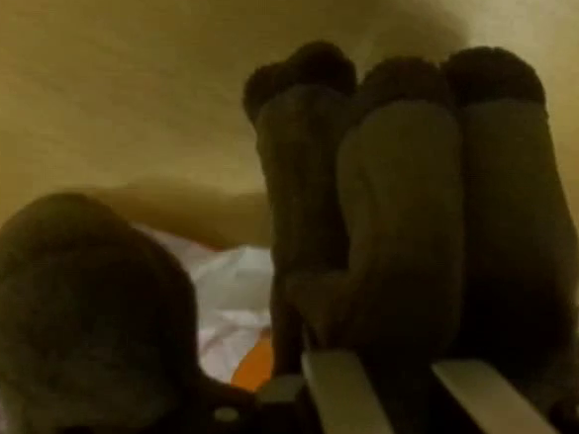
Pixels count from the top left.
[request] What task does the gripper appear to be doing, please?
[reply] The gripper seems to be reaching for or handling a brown plush item.
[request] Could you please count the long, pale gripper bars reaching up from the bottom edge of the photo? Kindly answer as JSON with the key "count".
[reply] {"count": 2}
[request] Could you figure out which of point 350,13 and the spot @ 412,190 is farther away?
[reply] point 350,13
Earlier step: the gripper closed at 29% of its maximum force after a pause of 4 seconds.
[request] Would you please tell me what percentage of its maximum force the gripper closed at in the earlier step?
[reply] 29% of maximum force
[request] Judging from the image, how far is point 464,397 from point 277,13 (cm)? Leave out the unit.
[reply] 16.9
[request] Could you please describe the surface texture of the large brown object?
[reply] Soft and fuzzy
